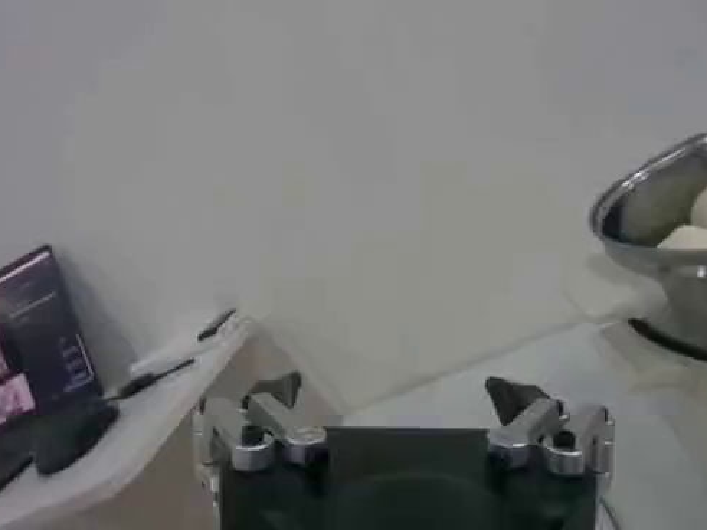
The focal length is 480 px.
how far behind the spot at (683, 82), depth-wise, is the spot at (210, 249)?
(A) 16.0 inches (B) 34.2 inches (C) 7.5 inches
(C) 7.5 inches
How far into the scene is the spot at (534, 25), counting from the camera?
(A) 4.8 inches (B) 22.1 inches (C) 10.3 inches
(B) 22.1 inches
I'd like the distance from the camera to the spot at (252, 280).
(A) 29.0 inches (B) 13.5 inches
(A) 29.0 inches
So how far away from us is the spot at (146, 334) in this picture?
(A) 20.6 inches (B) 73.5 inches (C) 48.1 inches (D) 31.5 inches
(D) 31.5 inches
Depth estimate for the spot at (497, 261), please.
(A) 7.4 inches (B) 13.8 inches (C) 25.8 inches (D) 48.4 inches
(C) 25.8 inches
